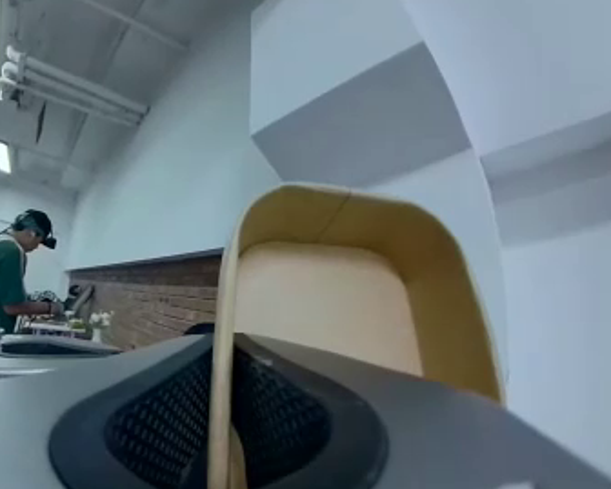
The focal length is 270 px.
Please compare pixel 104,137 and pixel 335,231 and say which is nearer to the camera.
Pixel 335,231, it seems.
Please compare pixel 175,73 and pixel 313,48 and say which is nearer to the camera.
Pixel 313,48, it seems.
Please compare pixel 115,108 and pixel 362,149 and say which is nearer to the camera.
Pixel 362,149, it seems.
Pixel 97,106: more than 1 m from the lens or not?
Yes
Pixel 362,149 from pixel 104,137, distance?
~3.39 m
